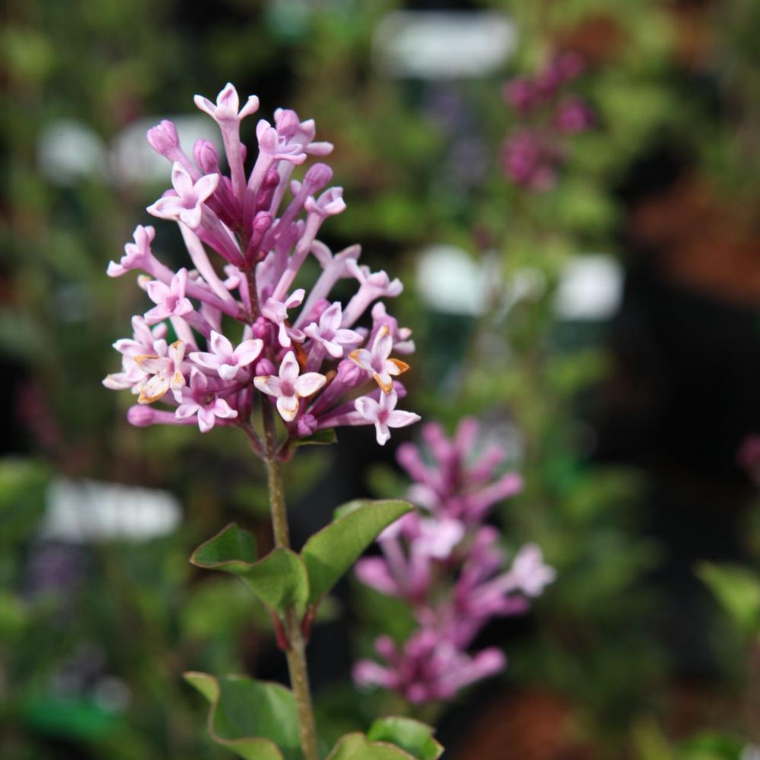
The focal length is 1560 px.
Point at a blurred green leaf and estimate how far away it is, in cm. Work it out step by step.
Position in the image: (346, 541)
Endpoints: (309, 601), (388, 500)
Apparent span = sqrt((388 - 309)^2 + (601 - 500)^2) = 128 px
Physical span: about 2.2 cm
Depth = focal length * physical span / apparent span = 1560 * 2.2 / 128 = 26.8 cm
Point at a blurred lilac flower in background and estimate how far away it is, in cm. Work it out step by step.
Position in the image: (449, 569)
Endpoints: (426, 702), (469, 418)
Apparent span = sqrt((469 - 426)^2 + (702 - 418)^2) = 287 px
Physical span: about 6.6 cm
Depth = focal length * physical span / apparent span = 1560 * 6.6 / 287 = 35.9 cm
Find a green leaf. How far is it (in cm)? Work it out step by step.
Position in the image: (255, 574)
Endpoints: (202, 543), (307, 594)
Apparent span = sqrt((307 - 202)^2 + (594 - 543)^2) = 117 px
Physical span: about 2.0 cm
Depth = focal length * physical span / apparent span = 1560 * 2.0 / 117 = 26.7 cm
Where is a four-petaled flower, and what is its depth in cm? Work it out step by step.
Position in the image: (227, 355)
Endpoints: (190, 358), (260, 351)
Apparent span = sqrt((260 - 190)^2 + (358 - 351)^2) = 70 px
Physical span: about 1.1 cm
Depth = focal length * physical span / apparent span = 1560 * 1.1 / 70 = 24.5 cm
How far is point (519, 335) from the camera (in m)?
0.511
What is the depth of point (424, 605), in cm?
36.9
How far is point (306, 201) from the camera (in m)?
0.256
